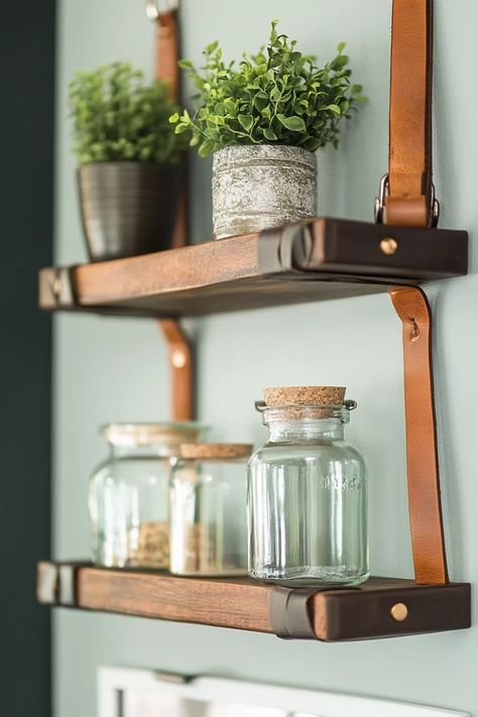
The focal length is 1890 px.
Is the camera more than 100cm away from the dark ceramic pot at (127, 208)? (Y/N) Y.
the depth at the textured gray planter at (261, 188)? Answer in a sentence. The camera is 139cm from the textured gray planter at (261, 188).
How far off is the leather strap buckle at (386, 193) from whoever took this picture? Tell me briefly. Around 137cm.
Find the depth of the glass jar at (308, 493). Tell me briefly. 137cm or so.
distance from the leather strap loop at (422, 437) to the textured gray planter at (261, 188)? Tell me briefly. roughly 22cm
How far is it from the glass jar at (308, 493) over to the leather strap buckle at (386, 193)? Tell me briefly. About 23cm.
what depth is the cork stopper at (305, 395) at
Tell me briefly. Maybe 137cm.
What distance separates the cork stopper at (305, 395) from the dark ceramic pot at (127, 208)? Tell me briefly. Just about 28cm.
